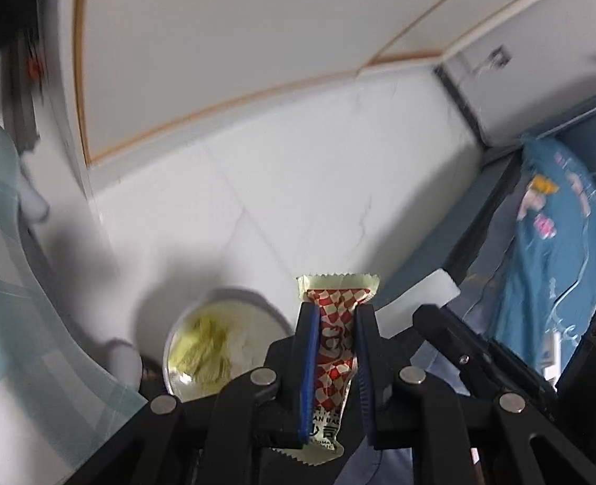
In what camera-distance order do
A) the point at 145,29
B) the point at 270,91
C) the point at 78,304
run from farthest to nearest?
the point at 270,91
the point at 78,304
the point at 145,29

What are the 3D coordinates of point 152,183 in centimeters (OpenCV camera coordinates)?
(-29.5, -11.5, 59.9)

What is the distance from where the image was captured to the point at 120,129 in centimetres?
40.5

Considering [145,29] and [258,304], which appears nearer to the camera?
[145,29]

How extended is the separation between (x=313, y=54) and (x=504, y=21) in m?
1.094

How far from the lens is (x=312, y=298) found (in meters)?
0.127

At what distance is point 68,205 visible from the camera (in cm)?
50.4

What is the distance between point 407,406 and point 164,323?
1.868 ft

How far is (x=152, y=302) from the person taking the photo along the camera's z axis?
554 mm

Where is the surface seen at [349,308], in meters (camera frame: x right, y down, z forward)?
(0.019, 0.026, 0.122)

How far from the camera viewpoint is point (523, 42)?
936 millimetres

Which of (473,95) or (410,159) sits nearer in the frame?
(410,159)

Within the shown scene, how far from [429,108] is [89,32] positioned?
50.17 inches

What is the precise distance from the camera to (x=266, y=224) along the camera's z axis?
0.705 meters

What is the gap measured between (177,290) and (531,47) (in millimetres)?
1545

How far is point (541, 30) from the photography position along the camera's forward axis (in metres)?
0.842

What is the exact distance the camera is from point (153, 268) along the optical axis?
1.868ft

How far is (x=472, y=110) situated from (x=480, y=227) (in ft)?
2.912

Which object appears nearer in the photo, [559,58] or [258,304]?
[258,304]

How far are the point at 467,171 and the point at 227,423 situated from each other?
1381 mm

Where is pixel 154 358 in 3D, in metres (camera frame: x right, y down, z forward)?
(-0.267, 0.212, 0.531)

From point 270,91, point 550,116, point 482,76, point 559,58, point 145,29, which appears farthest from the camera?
point 482,76

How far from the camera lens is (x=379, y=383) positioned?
75mm
